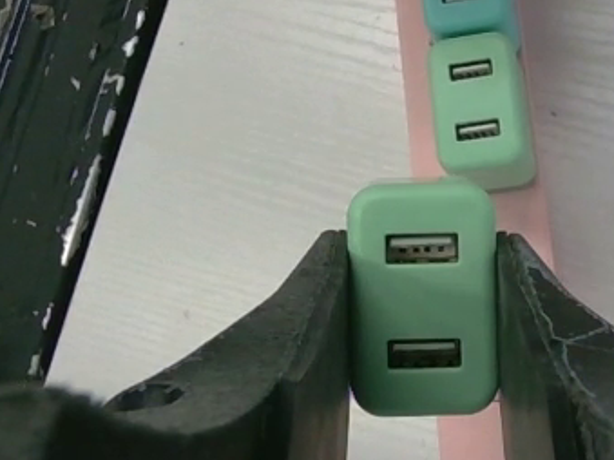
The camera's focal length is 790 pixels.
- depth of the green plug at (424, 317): 5 inches.
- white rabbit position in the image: Not visible.
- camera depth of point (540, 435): 3 inches.
